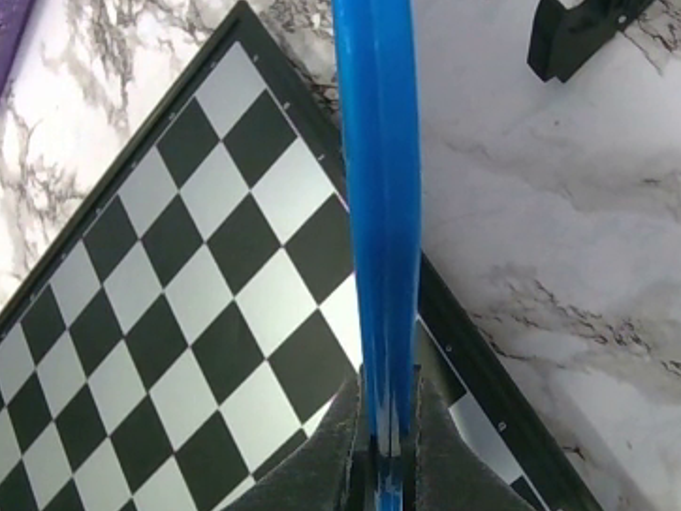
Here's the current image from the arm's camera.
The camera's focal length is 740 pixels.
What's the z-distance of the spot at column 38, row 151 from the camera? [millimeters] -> About 513 mm from the camera.
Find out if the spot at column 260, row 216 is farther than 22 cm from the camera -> Yes
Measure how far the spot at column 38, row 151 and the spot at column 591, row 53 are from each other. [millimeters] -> roughly 376 mm
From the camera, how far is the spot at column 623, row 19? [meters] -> I'd say 0.267 m.
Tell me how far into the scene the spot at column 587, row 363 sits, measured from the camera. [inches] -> Roughly 10.2 in from the viewpoint.
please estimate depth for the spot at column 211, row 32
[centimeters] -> 42.2 cm, roughly.
